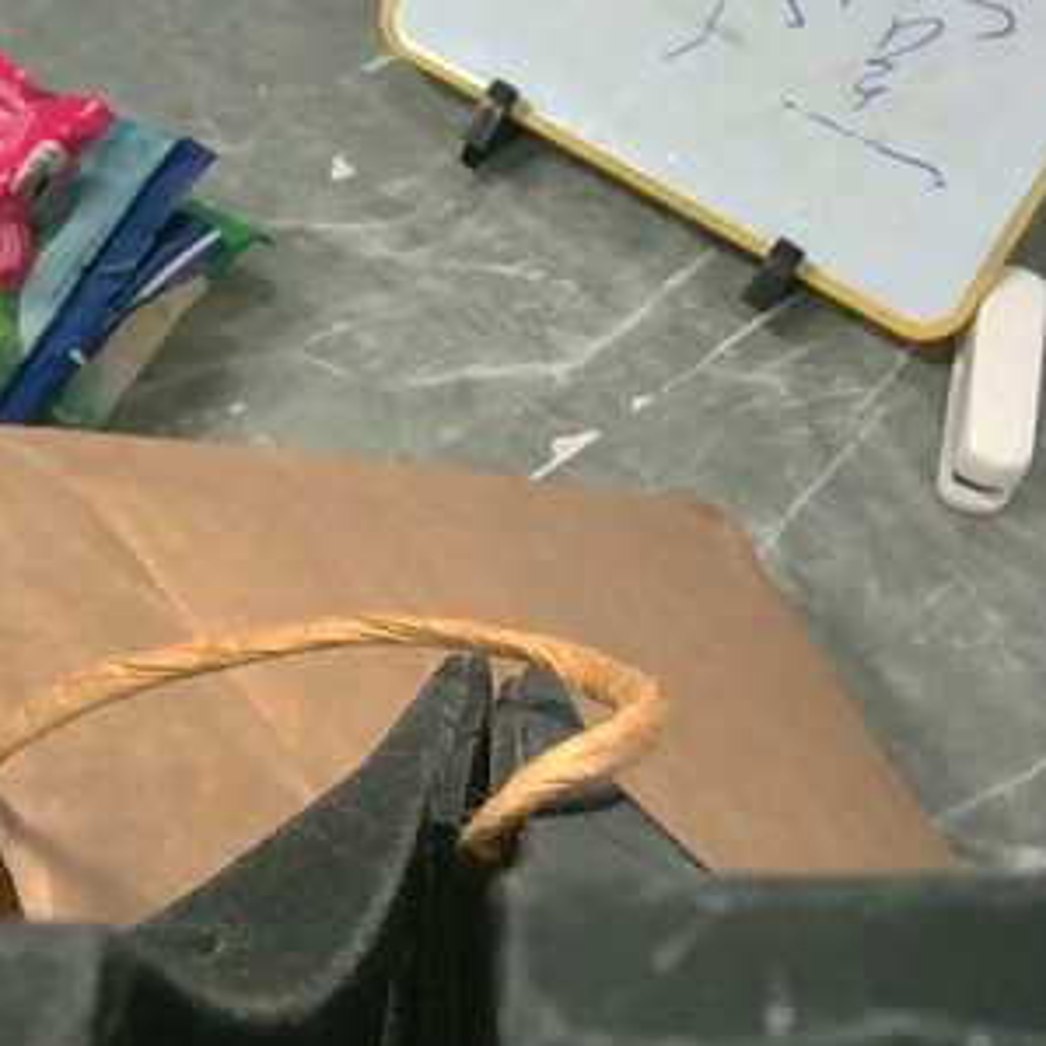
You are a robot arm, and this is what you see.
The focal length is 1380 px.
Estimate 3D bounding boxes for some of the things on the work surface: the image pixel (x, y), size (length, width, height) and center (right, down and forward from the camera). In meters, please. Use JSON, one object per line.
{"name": "white stapler", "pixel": [991, 407], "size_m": [0.097, 0.031, 0.040], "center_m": [0.189, -0.054, 0.557]}

